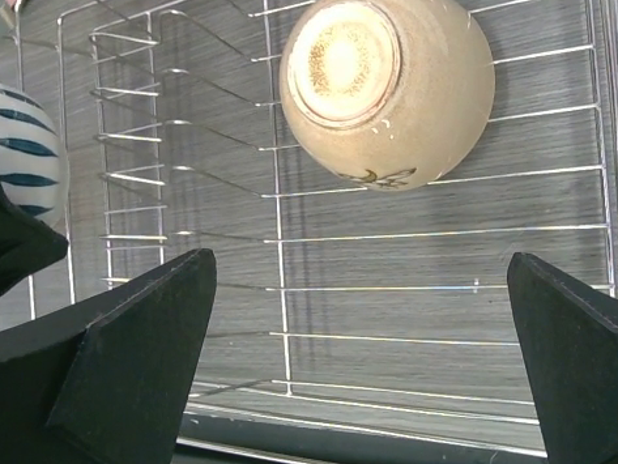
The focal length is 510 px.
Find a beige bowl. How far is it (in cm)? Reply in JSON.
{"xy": [387, 72], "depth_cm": 22.5}
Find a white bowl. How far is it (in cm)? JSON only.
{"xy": [33, 166], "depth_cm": 25.8}
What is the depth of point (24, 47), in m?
0.488
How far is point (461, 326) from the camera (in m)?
0.304
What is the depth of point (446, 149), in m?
0.251
